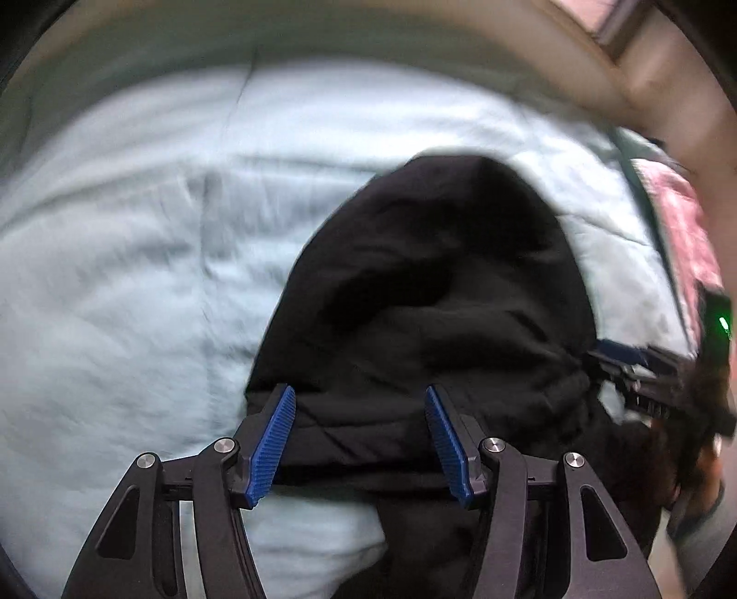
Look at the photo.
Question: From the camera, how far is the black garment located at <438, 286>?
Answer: That's 13.7 centimeters.

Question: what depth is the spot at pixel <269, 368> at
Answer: 11.4 centimeters.

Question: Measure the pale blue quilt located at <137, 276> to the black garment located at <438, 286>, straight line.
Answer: The distance is about 15.1 centimeters.

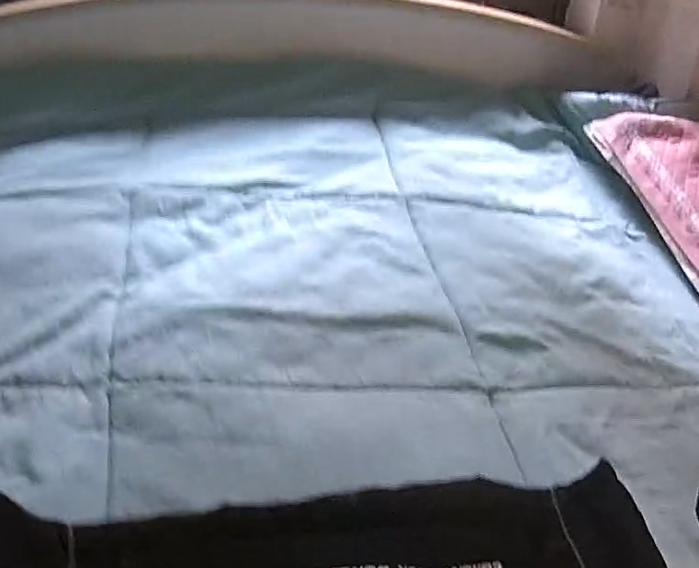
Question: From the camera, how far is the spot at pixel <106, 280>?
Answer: That's 58.2 centimeters.

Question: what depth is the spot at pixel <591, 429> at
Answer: 54.7 centimeters.

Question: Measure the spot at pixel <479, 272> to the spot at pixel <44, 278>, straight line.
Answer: The distance is about 51.6 centimeters.

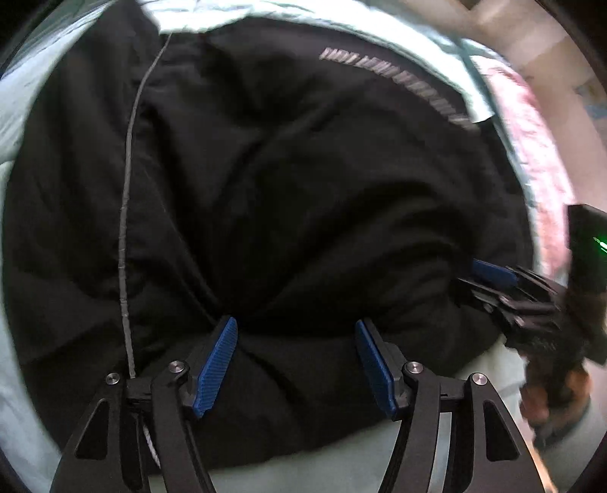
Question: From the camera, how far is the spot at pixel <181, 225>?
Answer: That's 14.1 centimeters.

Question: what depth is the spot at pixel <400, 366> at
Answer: 7.7 centimeters.

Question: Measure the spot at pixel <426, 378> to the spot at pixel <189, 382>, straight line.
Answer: The distance is about 8.4 centimeters.

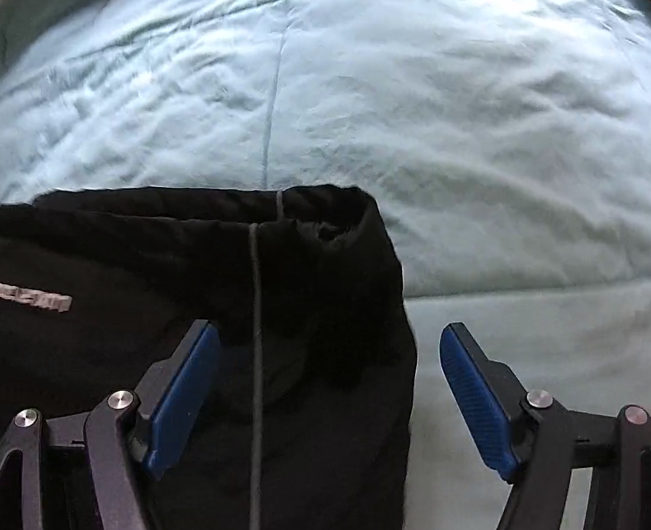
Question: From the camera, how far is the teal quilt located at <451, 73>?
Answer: That's 24.5 centimeters.

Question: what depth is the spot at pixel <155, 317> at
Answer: 21.1 centimeters.

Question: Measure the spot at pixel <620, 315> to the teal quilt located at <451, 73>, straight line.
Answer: The distance is about 21.7 centimeters.

